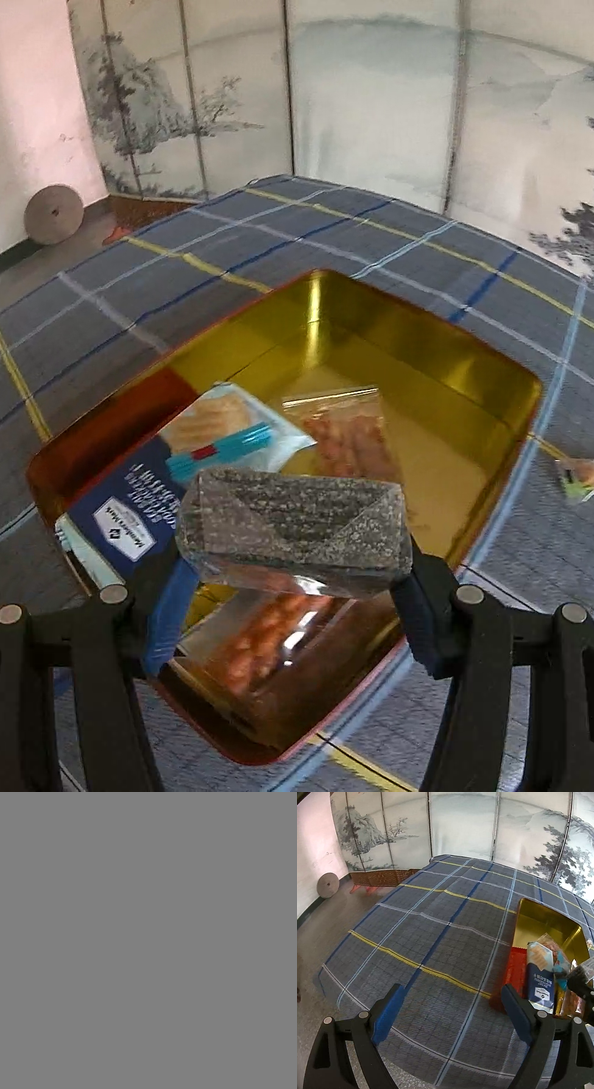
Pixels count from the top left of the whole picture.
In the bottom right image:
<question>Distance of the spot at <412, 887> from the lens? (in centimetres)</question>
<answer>39.0 cm.</answer>
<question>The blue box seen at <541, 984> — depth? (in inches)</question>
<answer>6.0 in.</answer>
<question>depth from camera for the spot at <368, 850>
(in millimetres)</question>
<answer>1165 mm.</answer>
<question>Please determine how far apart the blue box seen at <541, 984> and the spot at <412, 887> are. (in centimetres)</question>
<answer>39.4 cm.</answer>
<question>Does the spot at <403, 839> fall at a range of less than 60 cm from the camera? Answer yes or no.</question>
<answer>No.</answer>
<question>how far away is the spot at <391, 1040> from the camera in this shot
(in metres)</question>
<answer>0.146 m.</answer>
